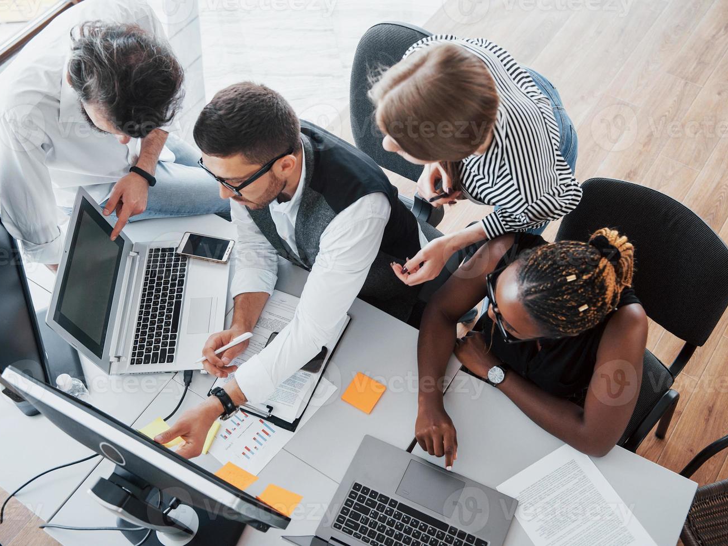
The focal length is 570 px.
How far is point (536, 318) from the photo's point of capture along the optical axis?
1.35 m

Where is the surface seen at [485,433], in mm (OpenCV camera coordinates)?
(320, 424, 1508)

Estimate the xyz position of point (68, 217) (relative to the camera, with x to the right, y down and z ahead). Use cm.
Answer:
(-113, -21, 216)

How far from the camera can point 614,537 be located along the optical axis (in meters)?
1.35

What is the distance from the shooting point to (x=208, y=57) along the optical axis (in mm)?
3454

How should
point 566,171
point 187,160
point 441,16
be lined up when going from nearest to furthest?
1. point 566,171
2. point 187,160
3. point 441,16

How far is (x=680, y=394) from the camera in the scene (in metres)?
2.43

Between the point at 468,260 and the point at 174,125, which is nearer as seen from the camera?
the point at 468,260

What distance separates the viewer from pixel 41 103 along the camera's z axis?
1653 mm

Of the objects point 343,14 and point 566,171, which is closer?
point 566,171

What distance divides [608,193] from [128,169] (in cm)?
161

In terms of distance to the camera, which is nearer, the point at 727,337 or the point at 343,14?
the point at 727,337

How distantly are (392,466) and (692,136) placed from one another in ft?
8.86

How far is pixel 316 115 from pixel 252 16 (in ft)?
3.17

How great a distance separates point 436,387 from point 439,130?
673mm

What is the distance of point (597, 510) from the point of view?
138 centimetres

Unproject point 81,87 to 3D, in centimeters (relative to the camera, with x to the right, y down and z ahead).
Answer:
(-77, -50, 154)

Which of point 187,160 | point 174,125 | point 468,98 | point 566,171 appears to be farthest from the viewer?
point 174,125

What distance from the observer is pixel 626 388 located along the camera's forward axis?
4.63 ft

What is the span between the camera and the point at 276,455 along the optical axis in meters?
1.48

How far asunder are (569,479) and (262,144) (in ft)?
3.72

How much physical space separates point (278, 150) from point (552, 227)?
179cm

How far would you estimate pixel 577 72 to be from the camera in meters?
3.36
